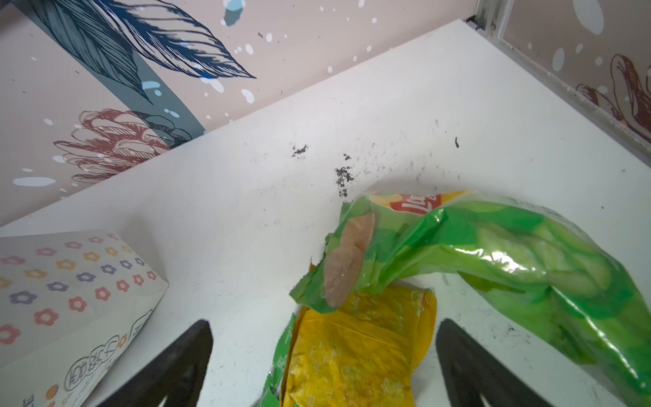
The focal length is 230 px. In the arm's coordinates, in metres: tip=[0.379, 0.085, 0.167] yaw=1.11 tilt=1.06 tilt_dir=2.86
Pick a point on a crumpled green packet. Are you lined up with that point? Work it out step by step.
Crumpled green packet: at (493, 253)
Going straight down, the gripper lands at: (362, 343)
Offset right in the image ~ 0.078 m
Offset up in the image ~ 0.031 m
Image right, in the arm's axes = (cos(yaw), sin(yaw)) = (cos(1.11), sin(1.11)) = (0.445, 0.896)
Image up, in the arm's axes = (-sin(yaw), cos(yaw)) = (-0.896, 0.445)
Move = offset right * image right + offset up * image up = 0.078 * (0.445, 0.896) + 0.031 * (-0.896, 0.445) = (0.007, 0.084) m
Target = tip + move = (0.379, 0.085) + (0.007, 0.084) = (0.386, 0.169) m
Distance to move = sqrt(0.007**2 + 0.084**2) = 0.084 m
Lined up (within 0.02 m)? 0.084 >= 0.02, so no
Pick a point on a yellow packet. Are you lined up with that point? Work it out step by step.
Yellow packet: at (356, 352)
Going straight down, the gripper lands at: (362, 343)
Offset right in the image ~ -0.004 m
Offset up in the image ~ -0.005 m
Image right, in the arm's axes = (cos(yaw), sin(yaw)) = (cos(1.11), sin(1.11)) = (0.445, 0.896)
Image up, in the arm's axes = (-sin(yaw), cos(yaw)) = (-0.896, 0.445)
Move = offset right * image right + offset up * image up = -0.004 * (0.445, 0.896) + (-0.005) * (-0.896, 0.445) = (0.003, -0.006) m
Target = tip + move = (0.379, 0.085) + (0.003, -0.006) = (0.382, 0.079) m
Distance to move = sqrt(0.003**2 + (-0.006)**2) = 0.007 m
Lined up (within 0.02 m)? 0.007 < 0.02, so yes
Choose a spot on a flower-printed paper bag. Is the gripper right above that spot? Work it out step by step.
Flower-printed paper bag: at (70, 282)
Going straight down, the gripper lands at: (362, 343)
Offset right in the image ~ -0.271 m
Offset up in the image ~ 0.046 m
Image right, in the arm's axes = (cos(yaw), sin(yaw)) = (cos(1.11), sin(1.11)) = (0.445, 0.896)
Image up, in the arm's axes = (-sin(yaw), cos(yaw)) = (-0.896, 0.445)
Move = offset right * image right + offset up * image up = -0.271 * (0.445, 0.896) + 0.046 * (-0.896, 0.445) = (-0.162, -0.222) m
Target = tip + move = (0.379, 0.085) + (-0.162, -0.222) = (0.217, -0.137) m
Distance to move = sqrt((-0.162)**2 + (-0.222)**2) = 0.275 m
Lined up (within 0.02 m)? 0.275 >= 0.02, so no
